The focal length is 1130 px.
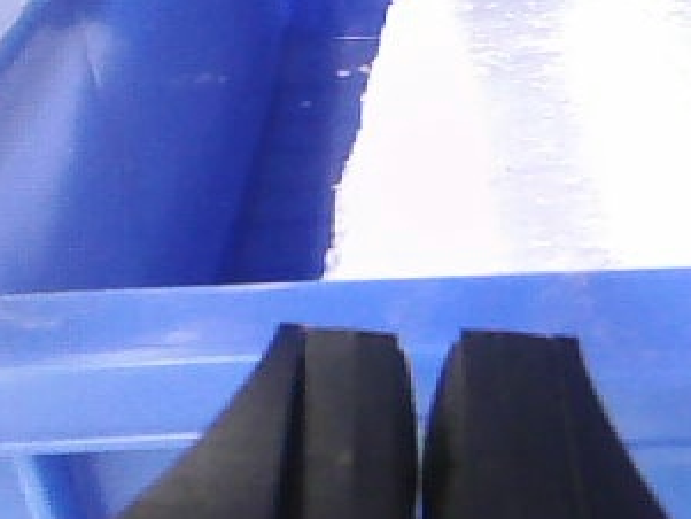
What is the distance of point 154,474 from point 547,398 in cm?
9.2

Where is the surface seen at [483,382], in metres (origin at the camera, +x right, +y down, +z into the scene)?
(0.013, 0.011, 0.107)

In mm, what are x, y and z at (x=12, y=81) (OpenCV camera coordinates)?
(-70, -38, 241)

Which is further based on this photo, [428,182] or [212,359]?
[428,182]

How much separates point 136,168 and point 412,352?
0.627ft

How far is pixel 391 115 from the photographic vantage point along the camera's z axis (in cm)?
39.0

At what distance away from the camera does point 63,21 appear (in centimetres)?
27.3

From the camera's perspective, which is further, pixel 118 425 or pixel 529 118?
pixel 529 118

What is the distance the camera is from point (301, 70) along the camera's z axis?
573mm

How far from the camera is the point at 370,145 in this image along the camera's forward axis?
1.222 ft

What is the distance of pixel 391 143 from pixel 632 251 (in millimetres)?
96

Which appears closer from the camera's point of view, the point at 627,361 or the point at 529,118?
the point at 627,361

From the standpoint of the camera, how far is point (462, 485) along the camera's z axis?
0.092 meters

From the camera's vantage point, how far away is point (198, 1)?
41.2 cm

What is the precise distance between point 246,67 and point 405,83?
0.109 meters

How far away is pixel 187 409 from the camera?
0.527ft

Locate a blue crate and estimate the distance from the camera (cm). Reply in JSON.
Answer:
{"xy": [143, 350], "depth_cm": 15.8}

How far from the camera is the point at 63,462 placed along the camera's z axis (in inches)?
7.01
